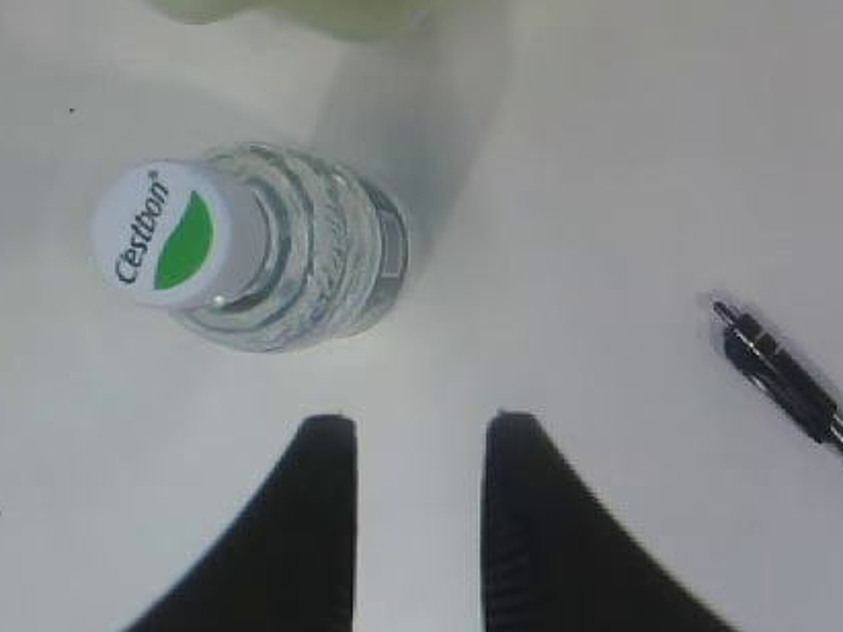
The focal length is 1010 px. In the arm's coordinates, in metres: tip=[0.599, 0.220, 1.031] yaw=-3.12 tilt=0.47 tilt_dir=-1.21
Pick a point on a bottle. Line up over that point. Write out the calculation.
Bottle: at (263, 245)
Going straight down, the gripper lands at: (524, 362)
Error right in the picture ≈ -0.050 m
Error up in the picture ≈ 0.035 m
Picture right, in the arm's axes = (cos(yaw), sin(yaw)) = (cos(-3.12), sin(-3.12)) = (-1.000, -0.022)
Picture up, in the arm's axes = (-sin(yaw), cos(yaw)) = (0.022, -1.000)
Move = error right * picture right + error up * picture up = -0.050 * (-1.000, -0.022) + 0.035 * (0.022, -1.000) = (0.051, -0.034) m
New position = tip + move = (0.599, 0.220) + (0.051, -0.034) = (0.650, 0.186) m
Distance to move = sqrt(0.051^2 + (-0.034)^2) = 0.061 m
Lined up before moving (within 0.02 m)? 0.061 >= 0.02, so no
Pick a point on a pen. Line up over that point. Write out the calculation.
Pen: at (755, 353)
Going straight down, the gripper lands at: (524, 362)
Error right in the picture ≈ 0.079 m
Error up in the picture ≈ 0.005 m
Picture right, in the arm's axes = (cos(yaw), sin(yaw)) = (cos(-3.12), sin(-3.12)) = (-1.000, -0.022)
Picture up, in the arm's axes = (-sin(yaw), cos(yaw)) = (0.022, -1.000)
Move = error right * picture right + error up * picture up = 0.079 * (-1.000, -0.022) + 0.005 * (0.022, -1.000) = (-0.079, -0.007) m
New position = tip + move = (0.599, 0.220) + (-0.079, -0.007) = (0.520, 0.213) m
Distance to move = sqrt((-0.079)^2 + (-0.007)^2) = 0.079 m
Lined up before moving (within 0.02 m)? 0.079 >= 0.02, so no
